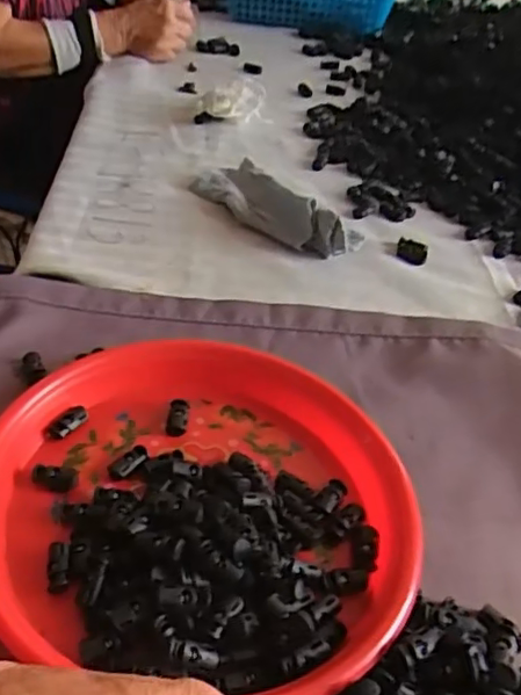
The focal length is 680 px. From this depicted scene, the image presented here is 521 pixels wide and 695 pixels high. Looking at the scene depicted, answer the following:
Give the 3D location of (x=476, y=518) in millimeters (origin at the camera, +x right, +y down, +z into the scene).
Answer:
(134, 108, 439)

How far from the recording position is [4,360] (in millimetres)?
491

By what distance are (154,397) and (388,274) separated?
0.273 meters

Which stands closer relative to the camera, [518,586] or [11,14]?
[518,586]

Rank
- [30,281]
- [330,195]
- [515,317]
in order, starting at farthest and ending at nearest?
[330,195] → [515,317] → [30,281]

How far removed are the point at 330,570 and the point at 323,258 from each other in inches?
12.99

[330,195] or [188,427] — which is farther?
[330,195]

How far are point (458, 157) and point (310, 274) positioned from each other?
0.856 feet

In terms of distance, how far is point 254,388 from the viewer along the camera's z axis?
477mm

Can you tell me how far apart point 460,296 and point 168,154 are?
1.185 feet

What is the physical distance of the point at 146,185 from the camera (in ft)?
2.315

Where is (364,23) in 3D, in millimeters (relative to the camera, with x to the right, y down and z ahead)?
(164, -519, 1142)

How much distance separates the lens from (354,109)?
87.0cm

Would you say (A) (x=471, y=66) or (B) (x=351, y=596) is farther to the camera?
(A) (x=471, y=66)

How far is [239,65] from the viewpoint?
39.87 inches

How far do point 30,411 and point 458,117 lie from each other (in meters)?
0.624

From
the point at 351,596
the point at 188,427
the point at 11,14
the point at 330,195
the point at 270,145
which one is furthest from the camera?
the point at 11,14

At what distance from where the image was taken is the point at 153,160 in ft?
2.499

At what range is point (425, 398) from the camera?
0.512m

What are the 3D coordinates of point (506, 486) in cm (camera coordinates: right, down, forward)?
(16.0, 9.2, 46.1)

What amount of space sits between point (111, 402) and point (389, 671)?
24.4 cm

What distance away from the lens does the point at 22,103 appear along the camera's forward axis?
0.977 m

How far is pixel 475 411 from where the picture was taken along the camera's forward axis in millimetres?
505
